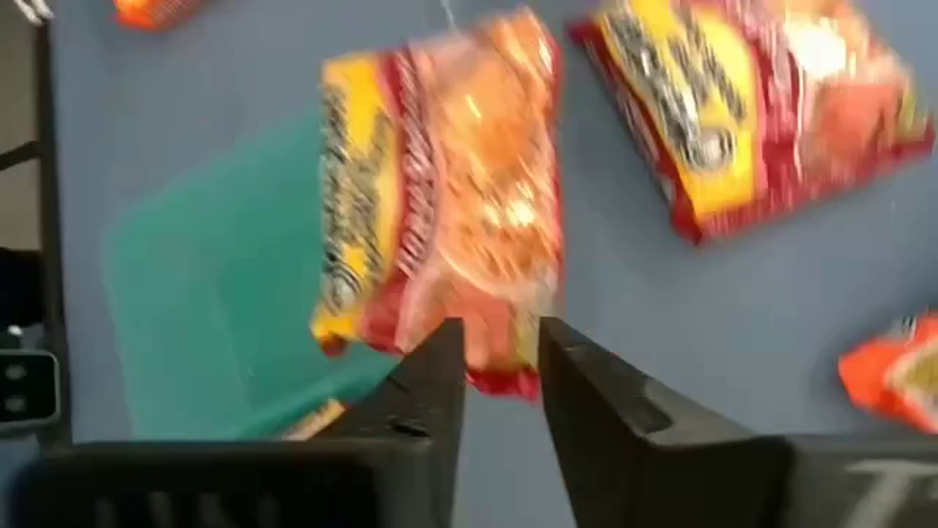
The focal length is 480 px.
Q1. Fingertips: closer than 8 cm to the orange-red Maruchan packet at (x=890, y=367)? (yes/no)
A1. No

